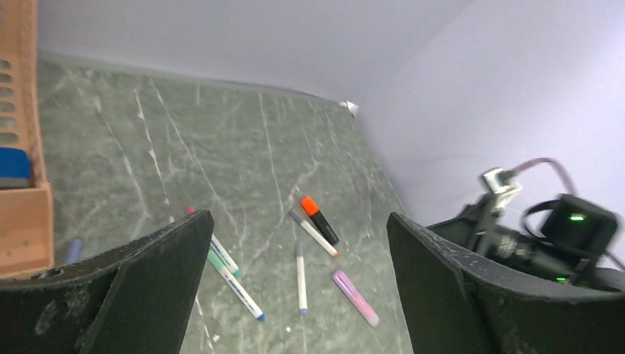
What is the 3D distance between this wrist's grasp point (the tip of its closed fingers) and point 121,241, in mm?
346

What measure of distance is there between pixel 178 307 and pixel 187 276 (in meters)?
0.01

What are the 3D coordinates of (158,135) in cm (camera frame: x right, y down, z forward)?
(-24.8, -7.0, 51.1)

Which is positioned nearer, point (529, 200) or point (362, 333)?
point (362, 333)

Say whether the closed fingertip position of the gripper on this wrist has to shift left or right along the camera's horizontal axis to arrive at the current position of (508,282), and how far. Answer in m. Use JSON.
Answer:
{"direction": "right", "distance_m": 0.049}

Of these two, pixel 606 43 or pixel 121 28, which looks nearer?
pixel 121 28

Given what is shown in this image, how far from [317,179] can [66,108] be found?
0.45 meters

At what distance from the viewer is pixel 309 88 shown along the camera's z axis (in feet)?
2.76

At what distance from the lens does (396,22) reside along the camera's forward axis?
2.442 ft

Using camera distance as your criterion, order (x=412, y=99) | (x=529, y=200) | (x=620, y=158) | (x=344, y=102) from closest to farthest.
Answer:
(x=620, y=158), (x=529, y=200), (x=412, y=99), (x=344, y=102)

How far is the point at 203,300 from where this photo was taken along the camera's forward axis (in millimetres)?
422

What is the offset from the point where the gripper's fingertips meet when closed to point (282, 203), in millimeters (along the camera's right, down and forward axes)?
(-49, 29, 451)

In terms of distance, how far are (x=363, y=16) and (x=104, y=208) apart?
2.016 ft

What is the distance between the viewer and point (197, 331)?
1.302 feet

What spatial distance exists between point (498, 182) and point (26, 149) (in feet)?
2.00

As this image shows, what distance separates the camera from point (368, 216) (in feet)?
2.44

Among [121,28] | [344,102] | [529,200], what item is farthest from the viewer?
[344,102]

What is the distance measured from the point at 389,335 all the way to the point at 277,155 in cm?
40.9

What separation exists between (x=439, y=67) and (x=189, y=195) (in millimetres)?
704

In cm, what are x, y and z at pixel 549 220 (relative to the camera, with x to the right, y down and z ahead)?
(30.9, 5.3, 40.9)

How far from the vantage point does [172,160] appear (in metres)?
0.50

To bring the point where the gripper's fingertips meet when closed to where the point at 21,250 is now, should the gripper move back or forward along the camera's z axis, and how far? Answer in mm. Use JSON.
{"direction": "forward", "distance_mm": 181}

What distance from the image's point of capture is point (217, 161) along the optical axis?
1.828 ft

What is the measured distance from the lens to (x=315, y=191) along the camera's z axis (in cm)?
67.4

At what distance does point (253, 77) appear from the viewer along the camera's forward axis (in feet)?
2.35

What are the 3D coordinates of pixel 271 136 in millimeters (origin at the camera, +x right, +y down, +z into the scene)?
(-86, -90, 682)
